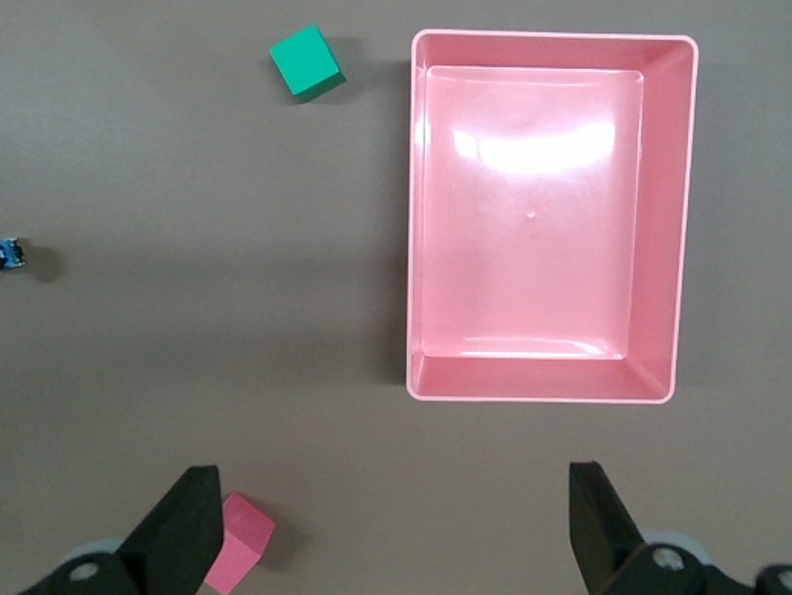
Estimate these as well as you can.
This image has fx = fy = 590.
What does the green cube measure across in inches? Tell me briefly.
Best guess: 2.0 inches.

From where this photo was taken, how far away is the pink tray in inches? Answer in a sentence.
Its depth is about 23.6 inches.

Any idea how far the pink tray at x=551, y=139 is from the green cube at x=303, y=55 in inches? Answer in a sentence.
My estimate is 10.0 inches.

